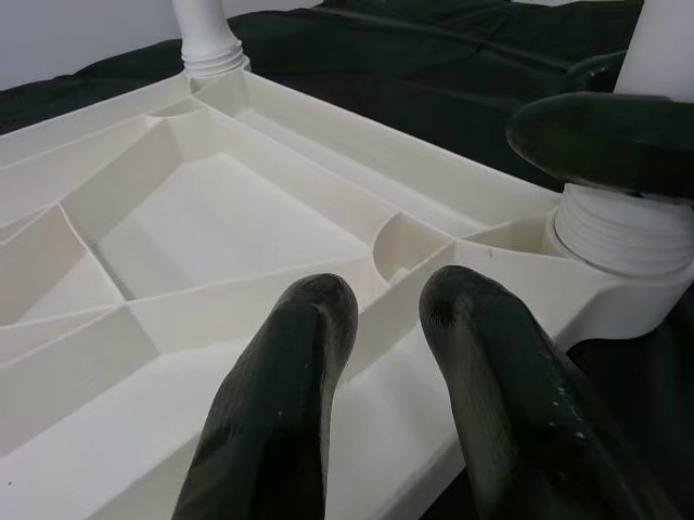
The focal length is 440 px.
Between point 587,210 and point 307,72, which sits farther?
point 307,72

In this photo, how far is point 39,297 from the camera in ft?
0.66

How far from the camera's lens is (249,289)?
173mm

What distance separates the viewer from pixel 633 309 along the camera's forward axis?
0.531ft

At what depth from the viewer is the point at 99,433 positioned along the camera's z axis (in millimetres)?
155

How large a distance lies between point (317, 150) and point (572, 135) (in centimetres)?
18.1

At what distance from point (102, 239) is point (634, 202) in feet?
0.80

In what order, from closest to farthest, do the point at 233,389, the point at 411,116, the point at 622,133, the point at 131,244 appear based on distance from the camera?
the point at 233,389 → the point at 622,133 → the point at 131,244 → the point at 411,116

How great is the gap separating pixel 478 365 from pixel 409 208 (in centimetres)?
17.1

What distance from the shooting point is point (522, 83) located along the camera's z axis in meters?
0.35

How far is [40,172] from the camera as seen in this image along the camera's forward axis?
258 millimetres

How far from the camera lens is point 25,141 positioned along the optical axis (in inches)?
10.84

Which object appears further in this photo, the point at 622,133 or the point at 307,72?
the point at 307,72

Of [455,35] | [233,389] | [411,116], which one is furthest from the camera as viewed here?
[455,35]

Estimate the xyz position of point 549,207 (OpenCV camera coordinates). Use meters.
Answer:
(0.085, -0.021, 0.191)

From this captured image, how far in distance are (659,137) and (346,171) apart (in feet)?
0.56

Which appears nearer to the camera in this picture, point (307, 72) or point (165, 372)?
point (165, 372)

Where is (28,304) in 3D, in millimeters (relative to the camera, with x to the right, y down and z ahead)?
(-145, 22, 198)

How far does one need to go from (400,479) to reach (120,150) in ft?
0.86

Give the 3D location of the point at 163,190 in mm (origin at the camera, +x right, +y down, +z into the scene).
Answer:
(-115, -41, 271)

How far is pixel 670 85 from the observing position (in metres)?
0.12

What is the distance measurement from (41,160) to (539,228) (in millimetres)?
275

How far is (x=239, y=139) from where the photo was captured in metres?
0.28
